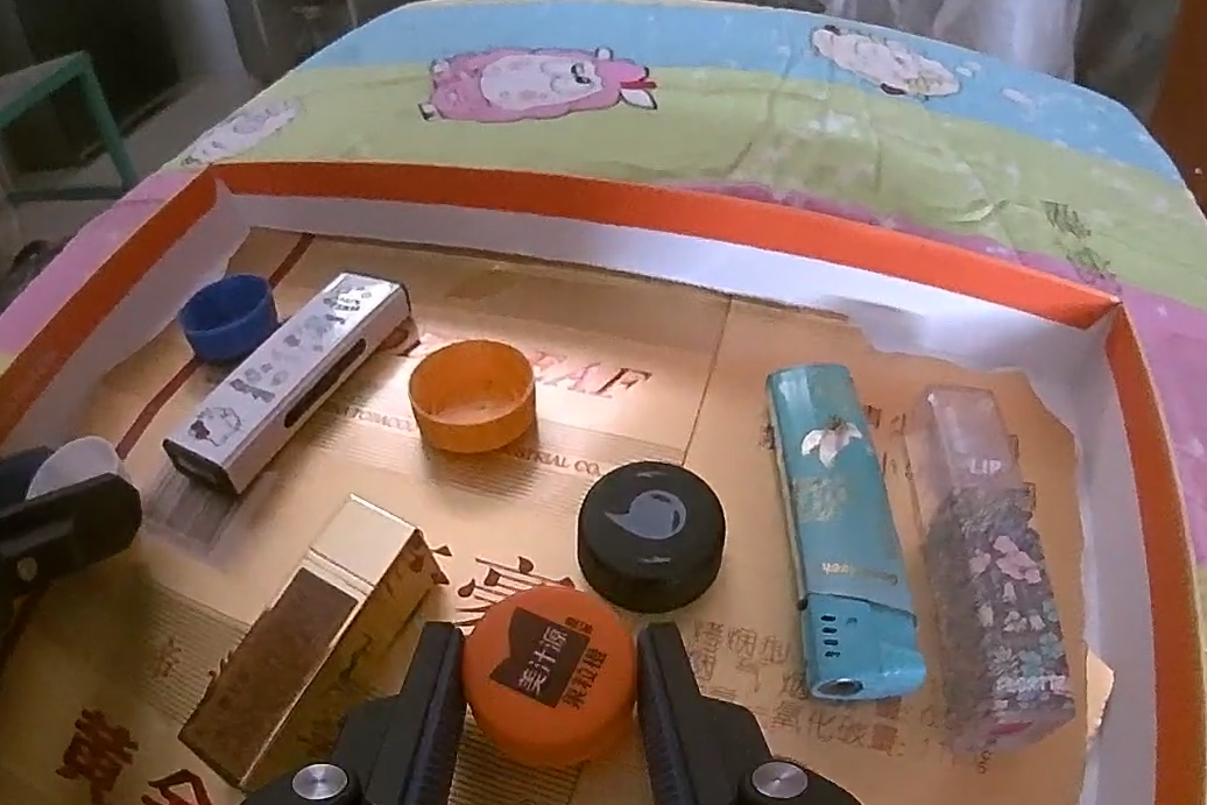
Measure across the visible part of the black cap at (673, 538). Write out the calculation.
Physical size: about 2.9 cm
Endpoints: (577, 538), (726, 538)
Size in pixels = 726 - 577 = 149 px
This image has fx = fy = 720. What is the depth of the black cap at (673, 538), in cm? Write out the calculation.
Distance from the camera = focal length * physical size / size in pixels = 720 * 2.9 / 149 = 14.0 cm
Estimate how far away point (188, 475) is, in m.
0.167
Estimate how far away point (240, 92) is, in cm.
208.7
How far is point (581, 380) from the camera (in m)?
0.183
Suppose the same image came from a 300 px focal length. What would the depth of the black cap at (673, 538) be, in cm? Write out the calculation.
Distance from the camera = focal length * physical size / size in pixels = 300 * 2.9 / 149 = 5.8 cm
